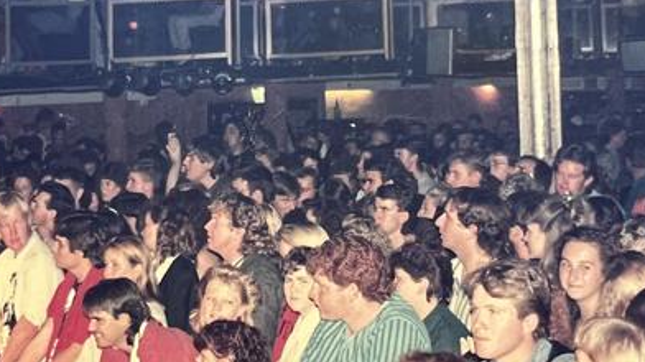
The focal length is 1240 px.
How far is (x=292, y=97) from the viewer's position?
49.2ft

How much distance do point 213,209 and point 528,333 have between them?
2.19m

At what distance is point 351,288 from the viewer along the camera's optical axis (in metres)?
4.34

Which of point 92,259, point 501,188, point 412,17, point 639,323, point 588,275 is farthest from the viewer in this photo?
point 412,17

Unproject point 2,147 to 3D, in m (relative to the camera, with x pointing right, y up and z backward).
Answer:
(-2.72, 0.29, -10.69)

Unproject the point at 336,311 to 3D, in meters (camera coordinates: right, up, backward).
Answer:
(0.05, -0.46, -4.38)

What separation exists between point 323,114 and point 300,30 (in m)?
2.65

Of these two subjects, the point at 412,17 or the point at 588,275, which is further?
the point at 412,17

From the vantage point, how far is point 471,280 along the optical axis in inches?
173

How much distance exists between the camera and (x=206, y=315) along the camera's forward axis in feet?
15.4

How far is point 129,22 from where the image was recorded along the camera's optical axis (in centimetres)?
1262

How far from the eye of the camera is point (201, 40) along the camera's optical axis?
12.6 meters

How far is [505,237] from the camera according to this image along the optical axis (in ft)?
18.3

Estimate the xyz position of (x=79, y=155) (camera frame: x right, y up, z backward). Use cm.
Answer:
(-199, 21, -1031)

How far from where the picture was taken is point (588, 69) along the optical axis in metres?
13.5

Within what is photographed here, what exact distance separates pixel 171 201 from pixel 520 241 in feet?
6.05

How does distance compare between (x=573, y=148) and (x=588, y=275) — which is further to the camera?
(x=573, y=148)

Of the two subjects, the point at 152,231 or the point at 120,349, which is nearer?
the point at 120,349

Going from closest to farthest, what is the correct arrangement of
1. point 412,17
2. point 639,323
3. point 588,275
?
point 639,323 → point 588,275 → point 412,17

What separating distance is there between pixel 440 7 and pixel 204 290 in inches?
343

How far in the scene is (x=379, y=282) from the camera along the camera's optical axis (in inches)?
172

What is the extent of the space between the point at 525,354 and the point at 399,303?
0.59 m

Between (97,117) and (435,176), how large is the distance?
18.9ft
